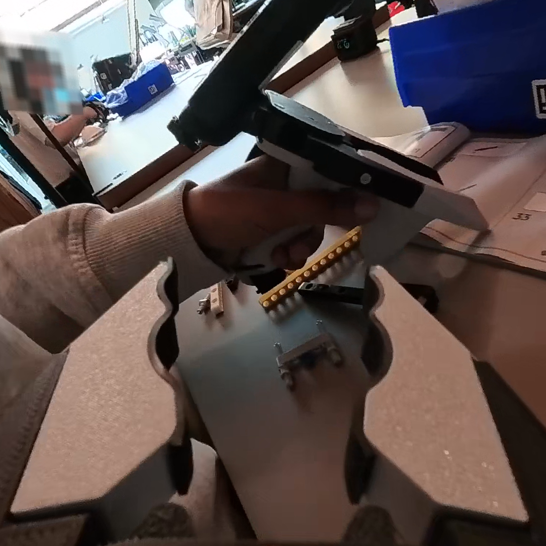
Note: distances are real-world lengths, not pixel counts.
Operator: Report the point-to-point distance between pixel (352, 122) and pixel (149, 7).
Robot: Around 583.7 centimeters.
Operator: What's the distance from my viewpoint to pixel (149, 7)?
Robot: Close to 522.1 centimeters.
Operator: What's the difference between how far pixel (168, 21) is and how far pixel (352, 122) is from the camera?
Robot: by 460.8 centimeters
Operator: Work out which of pixel (493, 120) and pixel (217, 424) is closer to the camera.
Robot: That's pixel (217, 424).
Operator: Between pixel (25, 129) and pixel (168, 21), how far is it?
Robot: roughly 493.8 centimeters
Operator: How far into the scene is pixel (310, 310), counting from the camera?
Robot: Estimated at 28.5 centimeters.
Operator: what is distance of pixel (25, 129) to the camera
Robot: Roughly 105.6 centimeters.
Operator: how far apart pixel (493, 120) and pixel (310, 310)
Robot: 22.6 centimeters or so.
